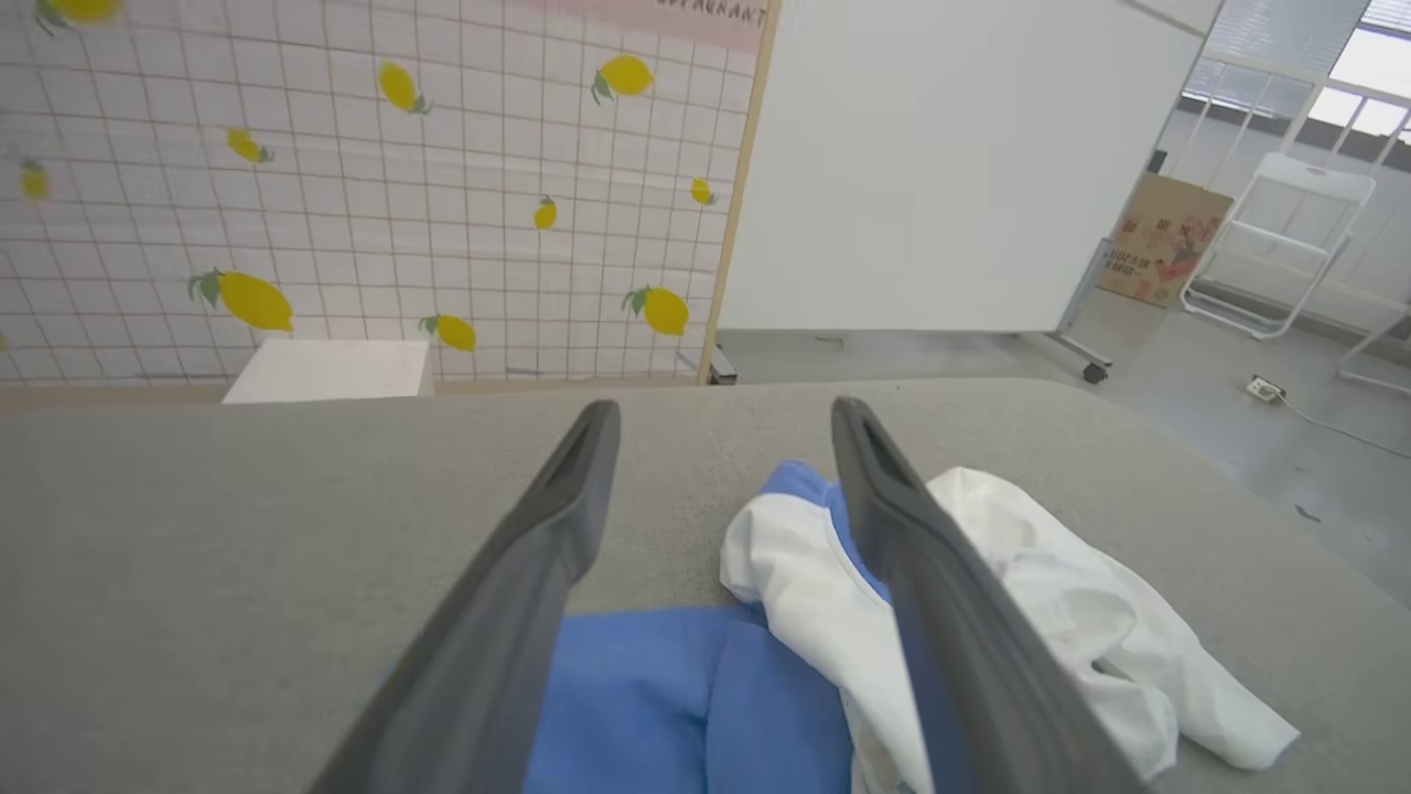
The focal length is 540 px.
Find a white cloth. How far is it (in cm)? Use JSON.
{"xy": [844, 615], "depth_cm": 21.3}
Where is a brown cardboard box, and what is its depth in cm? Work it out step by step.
Location: (1187, 207)
Endpoints: (1139, 299), (1190, 184)
Size in the image = sqrt((1190 - 1139)^2 + (299 - 184)^2) = 126 px
Real size ≈ 47.4 cm
Distance from the camera = focal length * real size / size in the image = 540 * 47.4 / 126 = 203.1 cm
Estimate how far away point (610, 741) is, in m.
0.191
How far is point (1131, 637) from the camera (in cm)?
25.9
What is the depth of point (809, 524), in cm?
24.8
